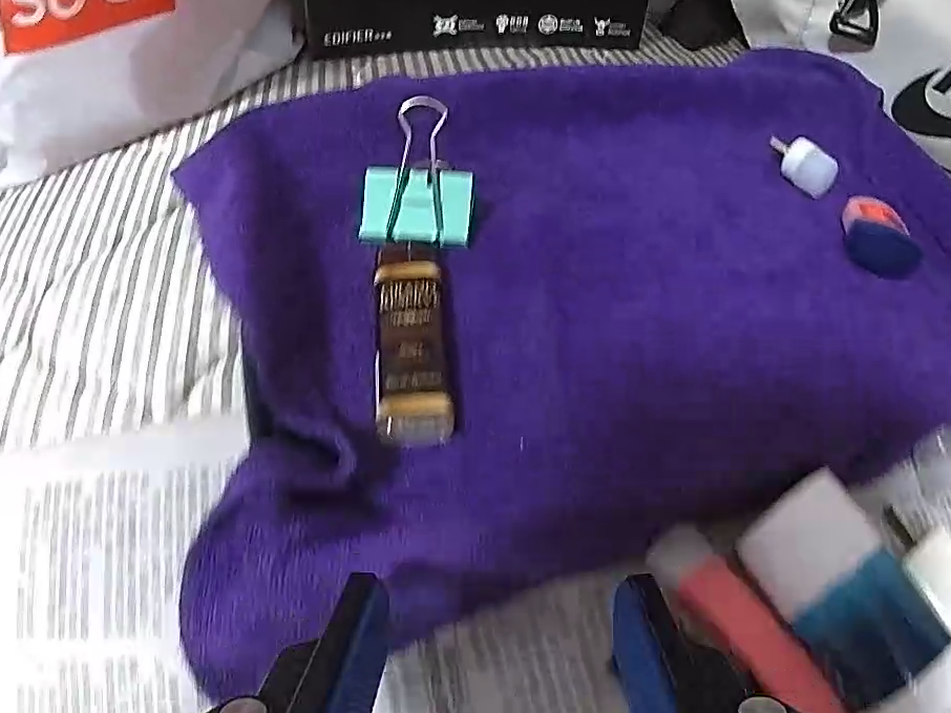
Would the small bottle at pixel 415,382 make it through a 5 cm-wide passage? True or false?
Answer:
True
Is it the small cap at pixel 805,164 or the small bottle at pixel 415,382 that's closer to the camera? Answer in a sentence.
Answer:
In the comparison between the small cap at pixel 805,164 and the small bottle at pixel 415,382, the closer to the camera is the small bottle.
